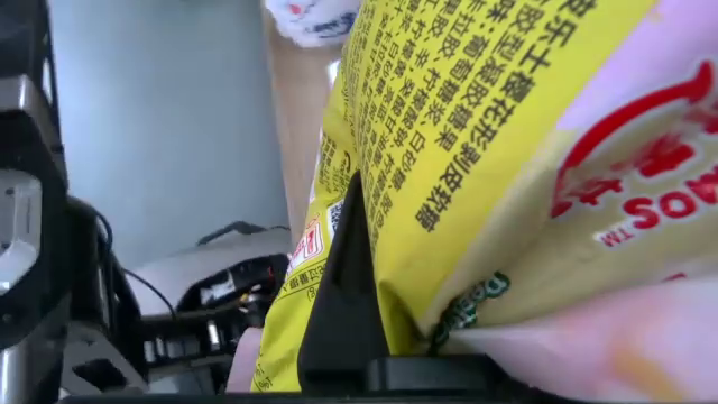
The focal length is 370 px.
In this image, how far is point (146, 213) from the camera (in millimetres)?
1197

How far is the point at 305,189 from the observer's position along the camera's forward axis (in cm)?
41.1

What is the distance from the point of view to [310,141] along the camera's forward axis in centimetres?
44.0

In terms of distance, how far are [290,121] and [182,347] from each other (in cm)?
65.7

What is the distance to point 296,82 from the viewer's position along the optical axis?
490 millimetres

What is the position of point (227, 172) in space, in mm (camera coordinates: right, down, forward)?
(-441, -93, 1236)

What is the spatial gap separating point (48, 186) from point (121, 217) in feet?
3.193

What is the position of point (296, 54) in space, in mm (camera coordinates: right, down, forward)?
(-86, -205, 516)

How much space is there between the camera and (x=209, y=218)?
1.165 m

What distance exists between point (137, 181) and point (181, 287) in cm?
43.7

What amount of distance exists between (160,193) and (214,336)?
0.580m

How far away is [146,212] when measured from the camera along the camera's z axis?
1.197 meters

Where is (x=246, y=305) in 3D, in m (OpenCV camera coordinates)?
(-0.294, 0.280, 0.962)

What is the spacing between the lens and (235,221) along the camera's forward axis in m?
1.152

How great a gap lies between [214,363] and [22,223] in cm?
64.0

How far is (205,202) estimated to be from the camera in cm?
119.1

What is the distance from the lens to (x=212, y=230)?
1.145m
